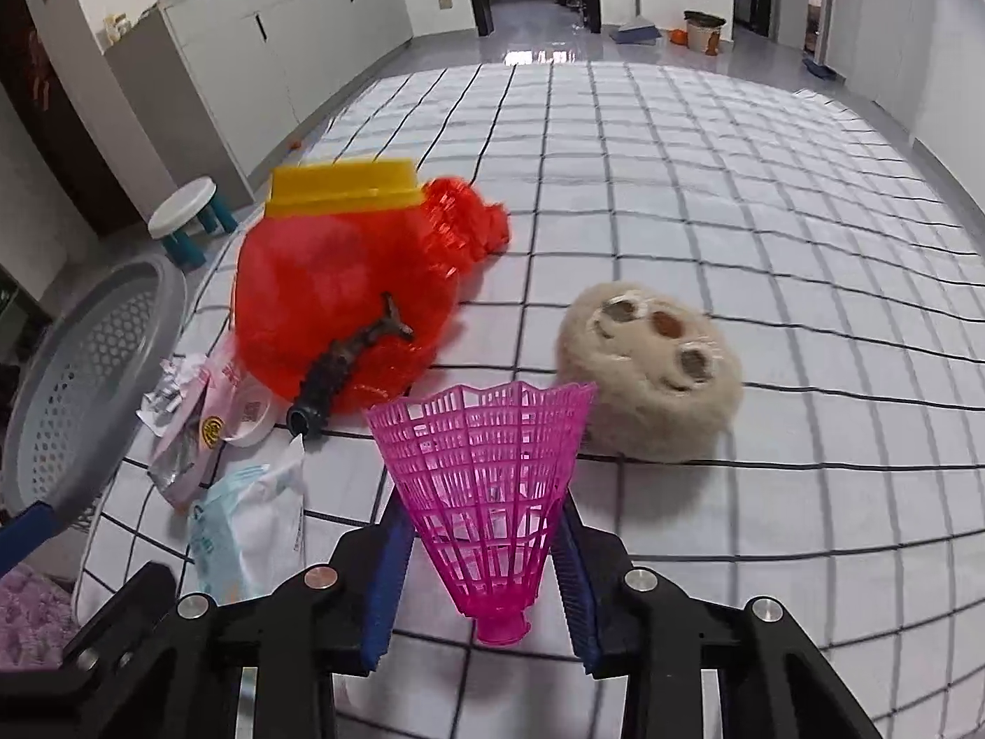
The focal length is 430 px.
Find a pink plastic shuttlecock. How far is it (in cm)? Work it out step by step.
Pixel: (488, 475)
Opposite edges: (389, 476), (558, 520)
Size in the image = sqrt((558 - 389)^2 + (520 - 476)^2) = 175 px
Actual size ≈ 4.0 cm
Depth = focal length * actual size / size in the image = 430 * 4.0 / 175 = 9.8 cm
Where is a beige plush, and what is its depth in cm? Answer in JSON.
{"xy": [649, 370], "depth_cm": 13.4}
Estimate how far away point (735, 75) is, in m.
1.516
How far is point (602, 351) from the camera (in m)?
0.142
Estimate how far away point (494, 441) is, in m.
0.093
